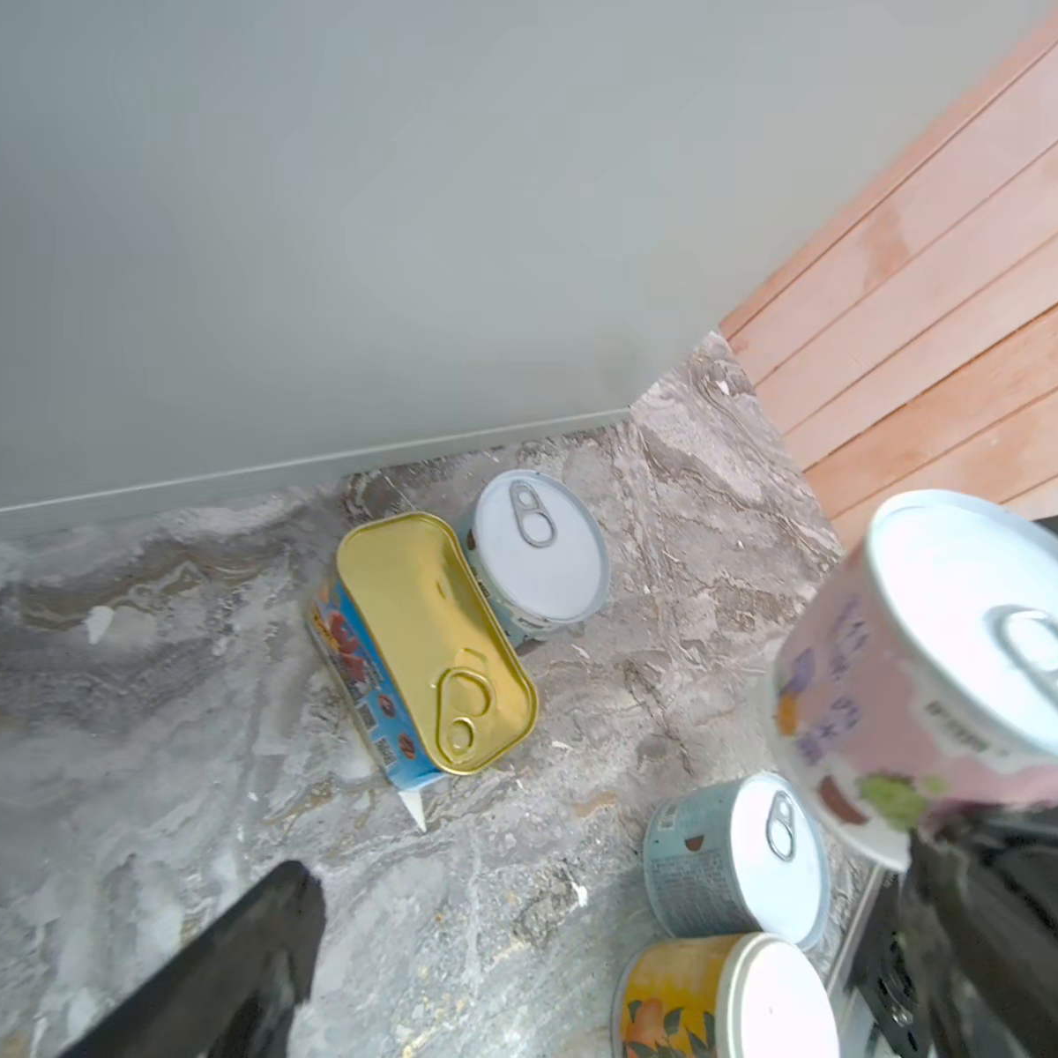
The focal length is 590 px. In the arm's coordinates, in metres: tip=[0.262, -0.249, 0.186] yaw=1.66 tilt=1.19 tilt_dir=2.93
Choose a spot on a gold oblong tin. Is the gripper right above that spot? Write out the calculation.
Gold oblong tin: pixel (473, 699)
Spot straight below the gripper: (291, 953)
Offset right in the image: about 0.033 m
Offset up in the image: about 0.079 m
Image right, in the arm's axes = (cos(yaw), sin(yaw)) = (cos(1.66), sin(1.66)) = (-0.089, 0.996)
Image up, in the arm's axes = (-sin(yaw), cos(yaw)) = (-0.996, -0.089)
Move = offset right * image right + offset up * image up = 0.033 * (-0.089, 0.996) + 0.079 * (-0.996, -0.089) = (-0.082, 0.026) m
Target = tip + move = (0.262, -0.249) + (-0.082, 0.026) = (0.180, -0.223) m
Length of the move = sqrt((-0.082)^2 + 0.026^2) = 0.086 m
Lined up (within 0.02 m)? 0.086 >= 0.02, so no
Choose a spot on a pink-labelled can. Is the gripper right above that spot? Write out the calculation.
Pink-labelled can: pixel (978, 677)
Spot straight below the gripper: (291, 953)
Offset right in the image: about 0.067 m
Offset up in the image: about 0.037 m
Image right, in the arm's axes = (cos(yaw), sin(yaw)) = (cos(1.66), sin(1.66)) = (-0.089, 0.996)
Image up, in the arm's axes = (-sin(yaw), cos(yaw)) = (-0.996, -0.089)
Move = offset right * image right + offset up * image up = 0.067 * (-0.089, 0.996) + 0.037 * (-0.996, -0.089) = (-0.043, 0.063) m
Target = tip + move = (0.262, -0.249) + (-0.043, 0.063) = (0.219, -0.186) m
Length of the move = sqrt((-0.043)^2 + 0.063^2) = 0.076 m
Lined up (within 0.02 m)? 0.076 >= 0.02, so no
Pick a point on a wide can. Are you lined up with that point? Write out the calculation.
Wide can: pixel (731, 853)
Spot straight below the gripper: (291, 953)
Offset right in the image: about 0.167 m
Offset up in the image: about 0.039 m
Image right, in the arm's axes = (cos(yaw), sin(yaw)) = (cos(1.66), sin(1.66)) = (-0.089, 0.996)
Image up, in the arm's axes = (-sin(yaw), cos(yaw)) = (-0.996, -0.089)
Move = offset right * image right + offset up * image up = 0.167 * (-0.089, 0.996) + 0.039 * (-0.996, -0.089) = (-0.054, 0.163) m
Target = tip + move = (0.262, -0.249) + (-0.054, 0.163) = (0.208, -0.086) m
Length of the move = sqrt((-0.054)^2 + 0.163^2) = 0.172 m
Lined up (within 0.02 m)? 0.172 >= 0.02, so no
